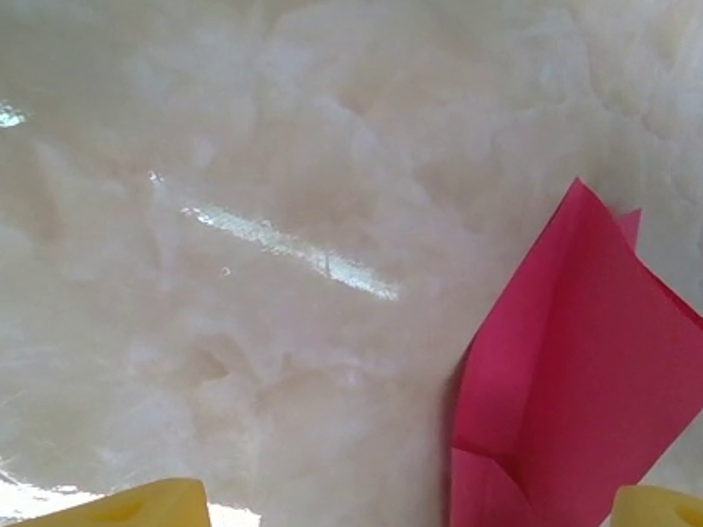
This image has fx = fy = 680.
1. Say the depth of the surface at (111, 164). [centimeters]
That's 15.6 cm.
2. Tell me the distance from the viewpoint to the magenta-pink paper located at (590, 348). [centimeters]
Looks like 22.3 cm.
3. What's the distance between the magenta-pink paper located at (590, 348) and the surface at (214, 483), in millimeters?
They're about 127 mm apart.
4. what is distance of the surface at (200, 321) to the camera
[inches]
Roughly 7.0 in from the viewpoint.
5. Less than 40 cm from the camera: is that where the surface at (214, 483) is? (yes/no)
yes
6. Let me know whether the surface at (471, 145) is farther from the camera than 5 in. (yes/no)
yes
